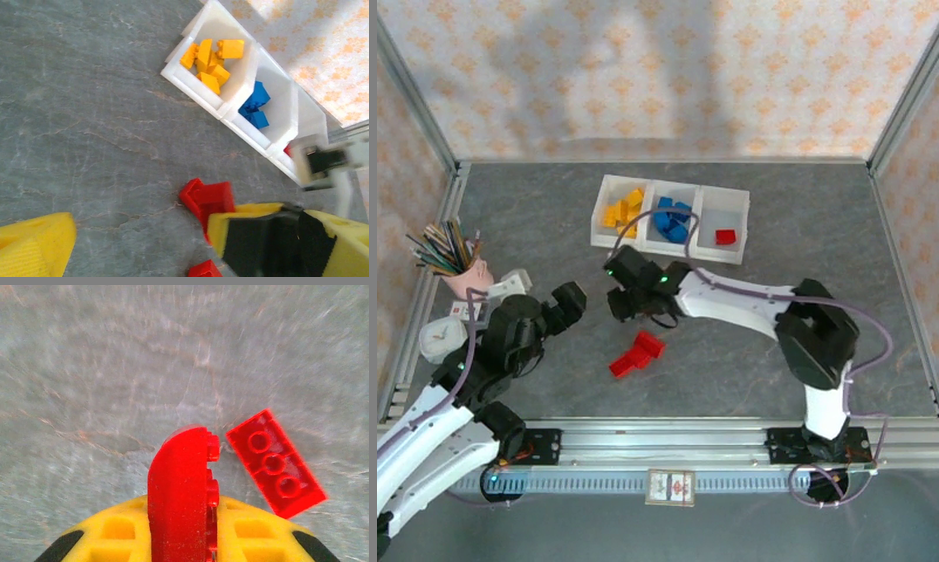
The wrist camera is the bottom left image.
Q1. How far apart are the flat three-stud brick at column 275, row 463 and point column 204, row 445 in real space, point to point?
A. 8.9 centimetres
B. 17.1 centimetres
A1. A. 8.9 centimetres

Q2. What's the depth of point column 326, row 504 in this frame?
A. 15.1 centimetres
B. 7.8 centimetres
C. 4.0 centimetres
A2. A. 15.1 centimetres

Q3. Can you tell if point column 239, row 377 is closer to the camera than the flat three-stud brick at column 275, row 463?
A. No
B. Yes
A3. A. No

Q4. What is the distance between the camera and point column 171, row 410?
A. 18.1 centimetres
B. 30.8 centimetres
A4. A. 18.1 centimetres

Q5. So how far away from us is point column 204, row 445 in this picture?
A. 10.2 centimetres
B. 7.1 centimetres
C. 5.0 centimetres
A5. B. 7.1 centimetres

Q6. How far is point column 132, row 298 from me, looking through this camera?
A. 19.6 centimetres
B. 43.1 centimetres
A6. A. 19.6 centimetres

